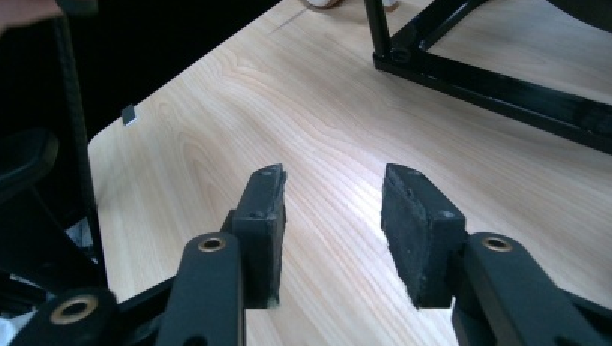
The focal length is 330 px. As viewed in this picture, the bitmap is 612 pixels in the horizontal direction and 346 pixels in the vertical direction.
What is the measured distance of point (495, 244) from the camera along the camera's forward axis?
0.226 feet

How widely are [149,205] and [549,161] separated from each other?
35.7cm

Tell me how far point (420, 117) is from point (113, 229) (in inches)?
12.95

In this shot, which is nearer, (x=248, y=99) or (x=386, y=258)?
(x=386, y=258)

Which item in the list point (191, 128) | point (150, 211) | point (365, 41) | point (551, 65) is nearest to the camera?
point (551, 65)

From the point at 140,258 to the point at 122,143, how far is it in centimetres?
20.9

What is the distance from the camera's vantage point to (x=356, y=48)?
1.231 ft

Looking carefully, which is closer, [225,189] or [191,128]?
[225,189]

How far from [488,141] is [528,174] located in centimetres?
3.8

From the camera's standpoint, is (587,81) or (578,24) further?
(578,24)

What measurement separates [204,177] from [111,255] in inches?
4.65

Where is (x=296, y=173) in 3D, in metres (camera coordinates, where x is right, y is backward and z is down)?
(-0.009, -0.296, 0.000)

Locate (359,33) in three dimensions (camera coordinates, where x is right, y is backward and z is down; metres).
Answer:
(0.064, -0.393, -0.169)

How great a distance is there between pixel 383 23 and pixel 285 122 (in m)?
0.13

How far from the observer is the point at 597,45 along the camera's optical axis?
0.26 metres

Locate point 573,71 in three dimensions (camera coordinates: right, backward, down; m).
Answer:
(0.209, -0.252, -0.080)

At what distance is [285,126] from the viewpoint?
1.115 feet

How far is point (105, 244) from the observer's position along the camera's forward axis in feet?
1.10

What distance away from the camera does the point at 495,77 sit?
26.2cm

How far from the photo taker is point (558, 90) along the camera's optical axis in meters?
0.25

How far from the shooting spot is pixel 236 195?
306mm

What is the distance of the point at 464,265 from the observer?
68mm

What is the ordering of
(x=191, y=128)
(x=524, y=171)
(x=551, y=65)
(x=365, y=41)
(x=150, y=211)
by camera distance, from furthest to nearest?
(x=191, y=128) → (x=365, y=41) → (x=150, y=211) → (x=551, y=65) → (x=524, y=171)
